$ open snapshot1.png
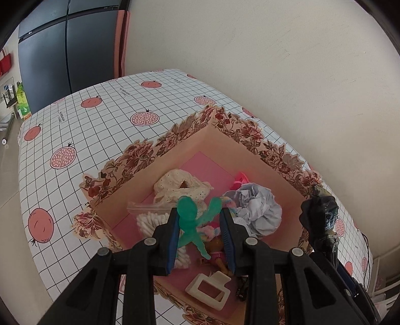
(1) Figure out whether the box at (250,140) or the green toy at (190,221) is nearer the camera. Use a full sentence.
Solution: Of the green toy at (190,221) and the box at (250,140), the one in front from the camera's view is the green toy.
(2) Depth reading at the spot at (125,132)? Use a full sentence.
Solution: The range from the camera to the spot at (125,132) is 0.313 m.
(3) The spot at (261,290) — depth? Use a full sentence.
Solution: The spot at (261,290) is at a depth of 0.042 m.
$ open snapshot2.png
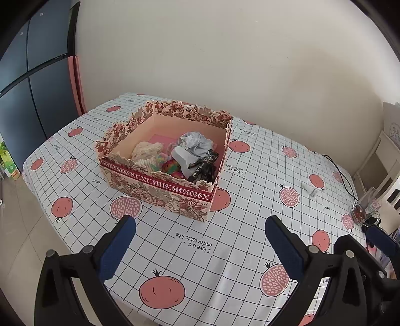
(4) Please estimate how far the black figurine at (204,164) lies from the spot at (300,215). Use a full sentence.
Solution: The distance separating the black figurine at (204,164) and the spot at (300,215) is roughly 0.267 m.
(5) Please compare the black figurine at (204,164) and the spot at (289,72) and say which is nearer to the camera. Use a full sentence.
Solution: Of the black figurine at (204,164) and the spot at (289,72), the one in front from the camera's view is the black figurine at (204,164).
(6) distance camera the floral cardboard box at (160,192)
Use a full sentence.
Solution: The estimated depth of the floral cardboard box at (160,192) from the camera is 0.247 m.
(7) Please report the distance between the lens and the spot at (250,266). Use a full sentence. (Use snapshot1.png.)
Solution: The estimated depth of the spot at (250,266) from the camera is 0.062 m.
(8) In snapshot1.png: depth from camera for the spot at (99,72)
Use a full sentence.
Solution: As far as I can tell, the spot at (99,72) is 0.966 m from the camera.
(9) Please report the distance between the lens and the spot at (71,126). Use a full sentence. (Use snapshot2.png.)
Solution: The camera is separated from the spot at (71,126) by 0.480 m.
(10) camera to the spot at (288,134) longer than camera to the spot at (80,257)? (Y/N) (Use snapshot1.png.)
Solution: Y
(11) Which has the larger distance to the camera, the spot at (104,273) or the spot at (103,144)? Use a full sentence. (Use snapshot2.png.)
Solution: Given the spot at (104,273) and the spot at (103,144), the farther one from the lens is the spot at (103,144).
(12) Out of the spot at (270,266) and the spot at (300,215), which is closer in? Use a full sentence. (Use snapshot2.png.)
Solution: Between the spot at (270,266) and the spot at (300,215), the one that comes first in depth is the spot at (270,266).
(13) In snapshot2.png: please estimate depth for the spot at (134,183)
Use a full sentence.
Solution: Along the camera's viewing axis, the spot at (134,183) is 0.253 m out.
